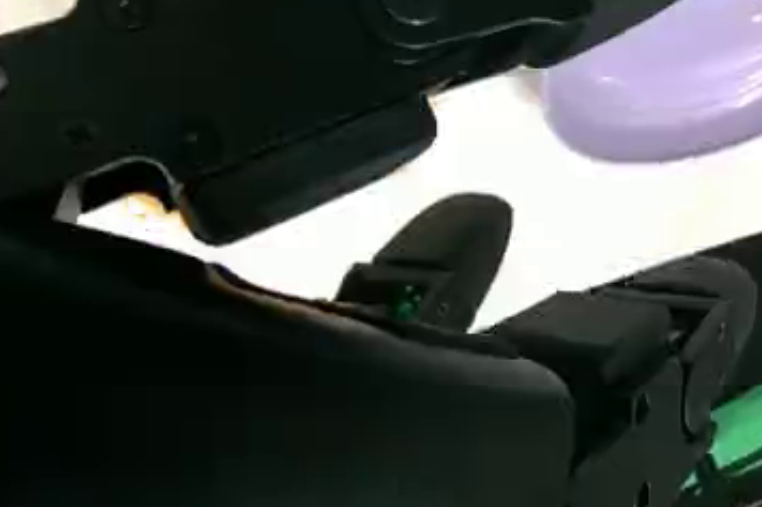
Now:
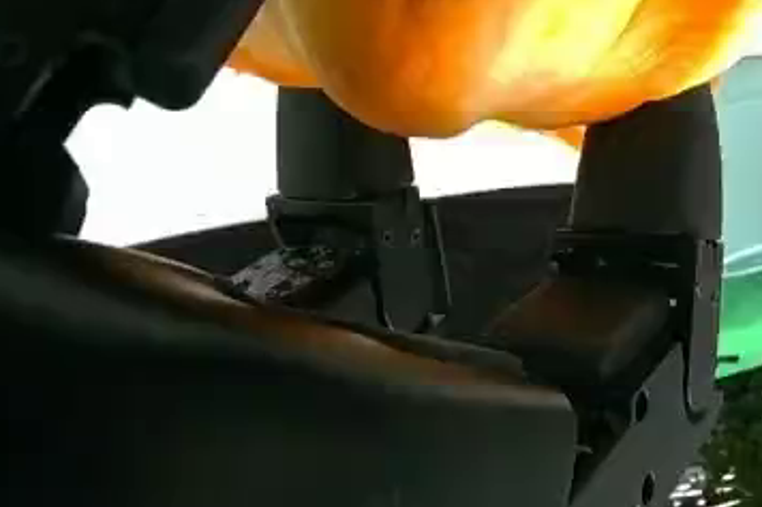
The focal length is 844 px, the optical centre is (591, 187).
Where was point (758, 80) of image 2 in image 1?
out of view
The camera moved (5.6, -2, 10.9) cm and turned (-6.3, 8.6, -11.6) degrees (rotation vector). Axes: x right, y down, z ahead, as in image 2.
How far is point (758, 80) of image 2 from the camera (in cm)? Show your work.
Match in image 1: out of view, so can't triangulate
Estimated depth ≈ 41.6 cm
